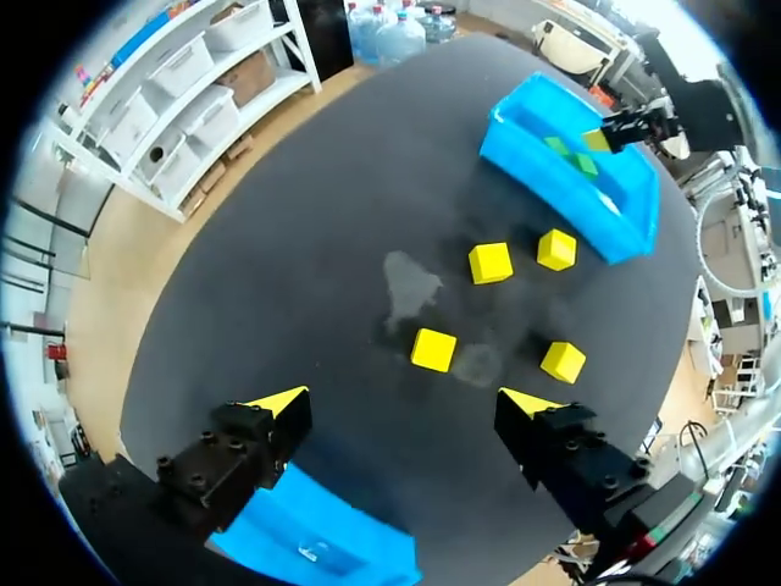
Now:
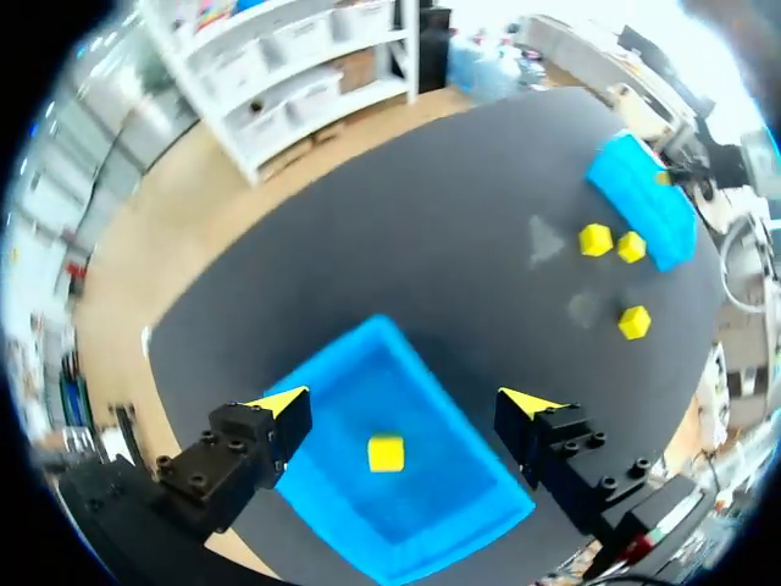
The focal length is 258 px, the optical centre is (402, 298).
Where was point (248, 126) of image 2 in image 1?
[157, 173]
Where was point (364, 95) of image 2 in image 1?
[264, 101]
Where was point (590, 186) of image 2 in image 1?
[489, 167]
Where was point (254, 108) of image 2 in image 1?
[157, 154]
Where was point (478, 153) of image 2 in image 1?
[318, 179]
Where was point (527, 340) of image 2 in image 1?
[400, 420]
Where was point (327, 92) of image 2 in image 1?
[225, 110]
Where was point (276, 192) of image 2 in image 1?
[203, 226]
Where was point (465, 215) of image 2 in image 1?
[302, 284]
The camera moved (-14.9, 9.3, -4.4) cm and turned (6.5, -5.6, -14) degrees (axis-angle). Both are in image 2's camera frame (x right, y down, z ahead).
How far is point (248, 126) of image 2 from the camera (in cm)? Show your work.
In image 1: (157, 173)
Lens distortion: too large to triangulate
Depth by eye ≈ 86.7 cm
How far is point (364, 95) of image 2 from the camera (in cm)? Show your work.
In image 1: (264, 101)
Lens distortion: too large to triangulate
Depth by eye ≈ 115.3 cm
